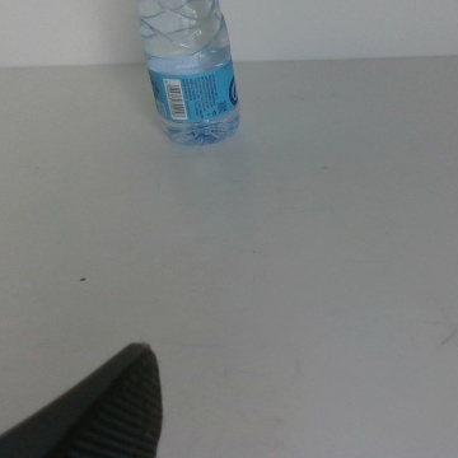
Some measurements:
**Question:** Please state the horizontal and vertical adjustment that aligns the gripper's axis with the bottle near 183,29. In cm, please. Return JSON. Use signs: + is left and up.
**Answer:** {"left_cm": 9.5, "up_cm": 6.1}

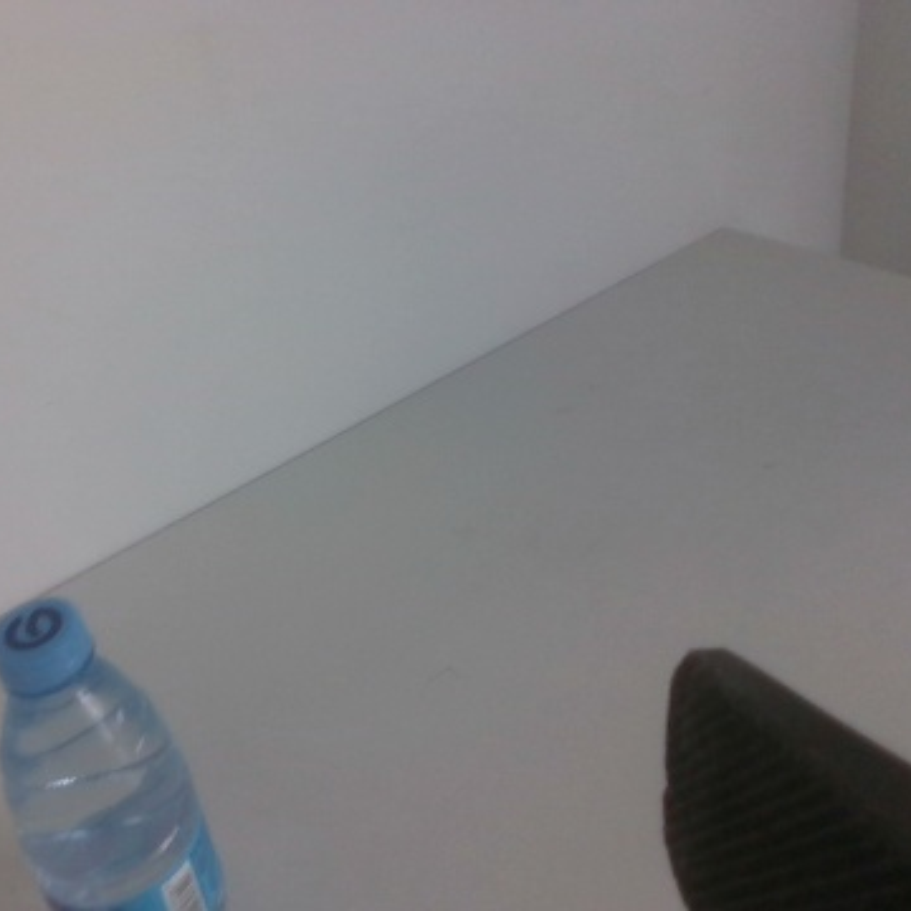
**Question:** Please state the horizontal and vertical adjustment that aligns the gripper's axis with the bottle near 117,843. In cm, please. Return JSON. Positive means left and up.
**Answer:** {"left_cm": 6.6, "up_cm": -20.0}

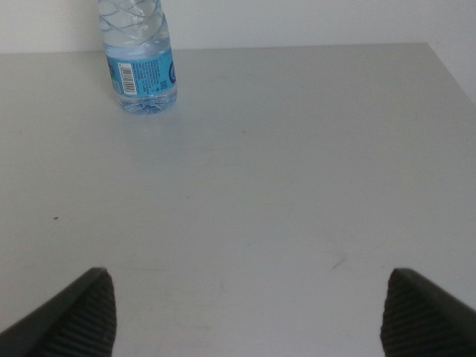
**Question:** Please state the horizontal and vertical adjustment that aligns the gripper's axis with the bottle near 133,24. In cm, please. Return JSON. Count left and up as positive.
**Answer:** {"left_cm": 9.5, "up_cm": 6.0}

